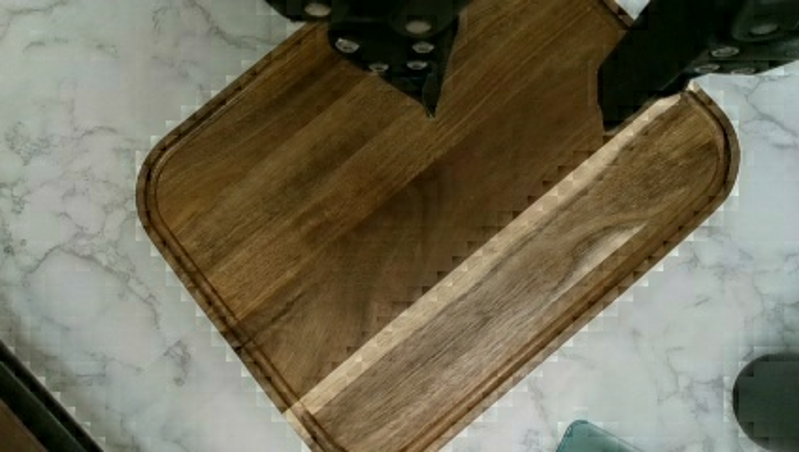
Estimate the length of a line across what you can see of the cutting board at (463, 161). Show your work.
Physical size ≈ 37.8 cm
Edges: (234, 347), (622, 33)
Apparent size = √((622 - 234)² + (347 - 33)²) = 499 px
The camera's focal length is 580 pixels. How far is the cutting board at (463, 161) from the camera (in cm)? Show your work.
Distance = focal length · physical size / apparent size = 580 · 37.8 / 499 = 43.9 cm
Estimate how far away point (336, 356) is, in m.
0.421
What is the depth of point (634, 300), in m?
0.435
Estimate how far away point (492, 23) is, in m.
0.459
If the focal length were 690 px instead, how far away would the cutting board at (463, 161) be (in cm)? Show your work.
Distance = focal length · physical size / apparent size = 690 · 37.8 / 499 = 52.3 cm
